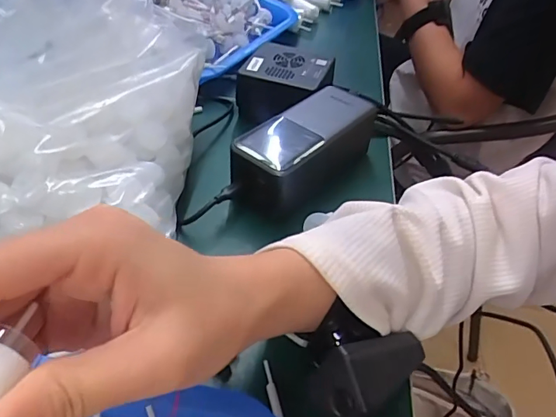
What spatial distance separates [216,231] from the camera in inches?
13.83

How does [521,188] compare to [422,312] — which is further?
[521,188]

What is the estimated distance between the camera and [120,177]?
11.01 inches

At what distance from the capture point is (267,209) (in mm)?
349

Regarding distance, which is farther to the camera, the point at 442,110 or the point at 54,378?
the point at 442,110

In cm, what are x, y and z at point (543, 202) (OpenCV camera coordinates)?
(15.3, -0.3, 26.7)

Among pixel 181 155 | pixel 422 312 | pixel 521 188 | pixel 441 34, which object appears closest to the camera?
pixel 422 312

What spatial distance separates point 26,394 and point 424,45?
0.674 metres

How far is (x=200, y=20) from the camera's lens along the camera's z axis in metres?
0.516

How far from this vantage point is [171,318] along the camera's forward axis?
0.500 feet

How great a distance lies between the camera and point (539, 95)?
638mm

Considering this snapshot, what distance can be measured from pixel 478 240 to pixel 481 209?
1.8cm

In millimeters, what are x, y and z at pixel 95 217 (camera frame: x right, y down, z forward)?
(-57, 3, 145)

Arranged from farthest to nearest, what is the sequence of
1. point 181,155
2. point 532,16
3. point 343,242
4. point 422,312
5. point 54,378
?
point 532,16 → point 181,155 → point 422,312 → point 343,242 → point 54,378

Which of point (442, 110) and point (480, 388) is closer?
point (442, 110)

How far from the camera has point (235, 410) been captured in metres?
0.219

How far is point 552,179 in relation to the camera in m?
0.273

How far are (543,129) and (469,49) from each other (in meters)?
0.161

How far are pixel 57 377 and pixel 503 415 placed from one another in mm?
826

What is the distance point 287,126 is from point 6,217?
19.8 centimetres

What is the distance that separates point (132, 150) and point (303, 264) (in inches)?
6.07

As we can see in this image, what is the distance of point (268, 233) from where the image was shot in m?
0.358

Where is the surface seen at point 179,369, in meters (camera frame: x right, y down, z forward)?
(-0.031, 0.051, 0.147)
